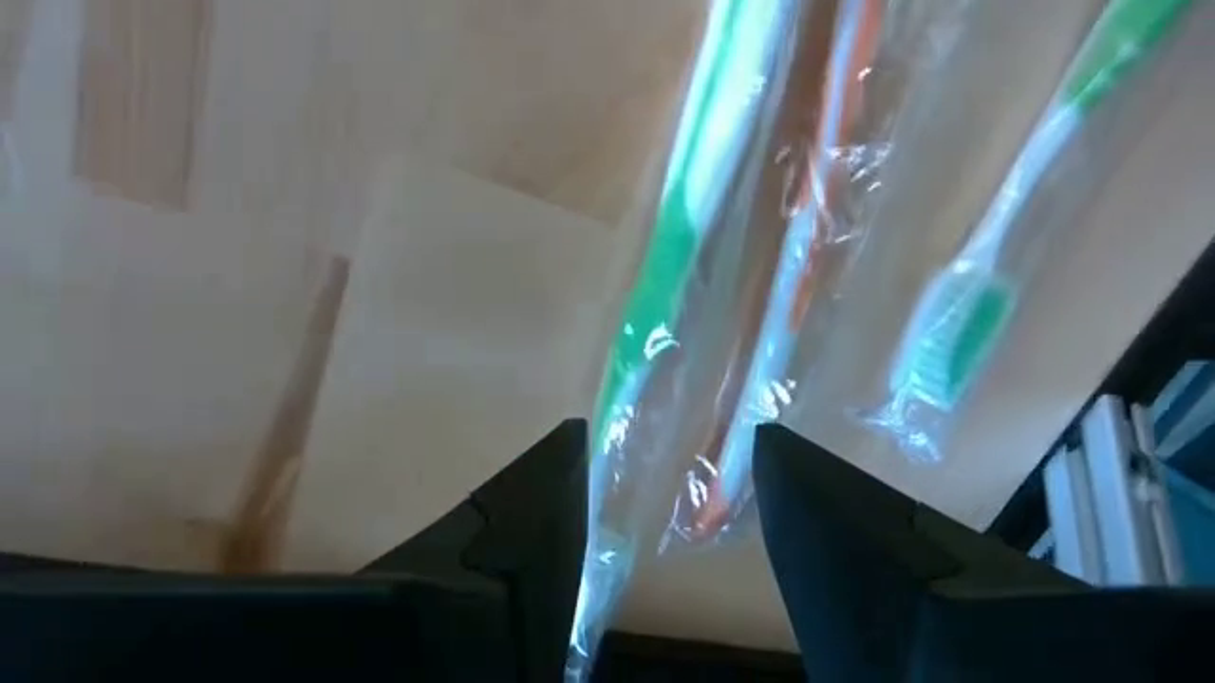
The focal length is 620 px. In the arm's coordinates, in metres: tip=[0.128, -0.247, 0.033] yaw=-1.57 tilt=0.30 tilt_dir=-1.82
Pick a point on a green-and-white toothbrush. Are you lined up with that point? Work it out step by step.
Green-and-white toothbrush: pixel (617, 446)
Spot straight below the gripper: (629, 395)
Offset right in the image ≈ -0.003 m
Offset up in the image ≈ -0.013 m
Image right, in the arm's axes = (cos(yaw), sin(yaw)) = (cos(-1.57), sin(-1.57)) = (0.001, -1.000)
Image up, in the arm's axes = (-sin(yaw), cos(yaw)) = (1.000, 0.001)
Move = offset right * image right + offset up * image up = -0.003 * (0.001, -1.000) + (-0.013) * (1.000, 0.001) = (-0.013, 0.003) m
Goal = tip + move = (0.128, -0.247) + (-0.013, 0.003) = (0.115, -0.244) m
Distance to move = sqrt((-0.013)^2 + 0.003^2) = 0.013 m
Lined up (within 0.02 m)? 0.013 < 0.02, so yes
